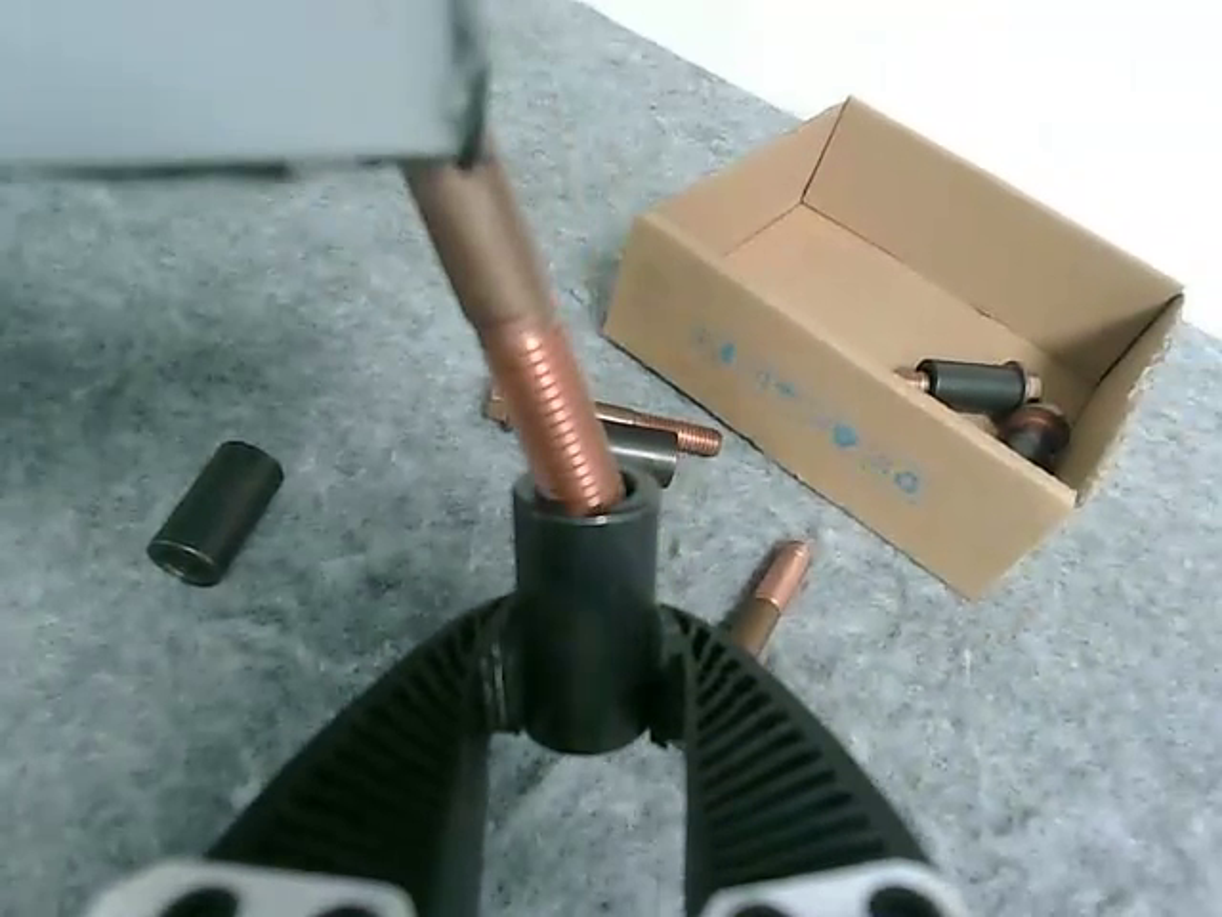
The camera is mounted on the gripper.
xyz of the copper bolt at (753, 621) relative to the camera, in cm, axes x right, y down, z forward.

3.2, 4.3, 23.0

